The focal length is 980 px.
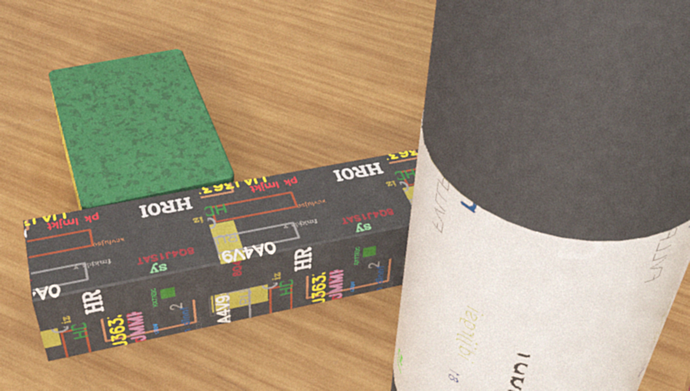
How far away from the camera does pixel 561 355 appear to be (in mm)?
291

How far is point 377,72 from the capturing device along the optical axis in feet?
1.885

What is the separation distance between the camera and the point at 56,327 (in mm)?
400

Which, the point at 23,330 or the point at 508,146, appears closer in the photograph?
the point at 508,146

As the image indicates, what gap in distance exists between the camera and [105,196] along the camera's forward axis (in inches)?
17.06

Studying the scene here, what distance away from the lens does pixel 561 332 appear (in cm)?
28.4

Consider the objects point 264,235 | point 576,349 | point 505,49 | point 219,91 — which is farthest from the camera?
point 219,91

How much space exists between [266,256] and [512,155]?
18.2 cm

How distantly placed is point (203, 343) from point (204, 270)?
0.038 m

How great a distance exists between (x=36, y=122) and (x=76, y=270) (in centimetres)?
15.8

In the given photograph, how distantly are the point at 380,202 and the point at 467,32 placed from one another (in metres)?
0.199

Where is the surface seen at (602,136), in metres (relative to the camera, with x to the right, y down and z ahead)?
(0.062, -0.014, 0.235)

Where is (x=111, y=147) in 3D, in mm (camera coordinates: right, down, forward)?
(-109, -23, 458)

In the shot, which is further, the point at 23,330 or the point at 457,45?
the point at 23,330

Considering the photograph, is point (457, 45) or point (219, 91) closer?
point (457, 45)

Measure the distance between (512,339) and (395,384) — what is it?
83mm

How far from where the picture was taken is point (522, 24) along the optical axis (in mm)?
225

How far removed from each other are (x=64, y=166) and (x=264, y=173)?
102 mm

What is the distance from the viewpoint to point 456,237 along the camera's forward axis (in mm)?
280

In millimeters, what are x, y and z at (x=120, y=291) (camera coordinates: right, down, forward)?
(-91, 39, 398)

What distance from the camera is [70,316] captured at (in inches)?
15.70

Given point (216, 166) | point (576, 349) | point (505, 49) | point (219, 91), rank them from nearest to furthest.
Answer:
point (505, 49)
point (576, 349)
point (216, 166)
point (219, 91)

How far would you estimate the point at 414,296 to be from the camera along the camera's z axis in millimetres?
319
